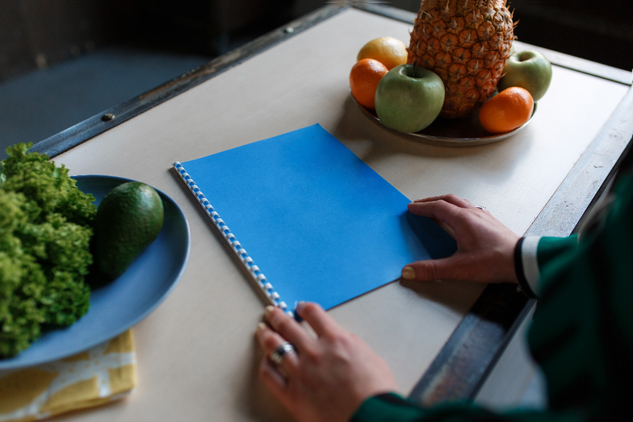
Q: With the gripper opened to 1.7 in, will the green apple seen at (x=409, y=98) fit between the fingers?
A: Nope.
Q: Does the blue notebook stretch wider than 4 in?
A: Yep.
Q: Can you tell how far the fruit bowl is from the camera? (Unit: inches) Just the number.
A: 26.0
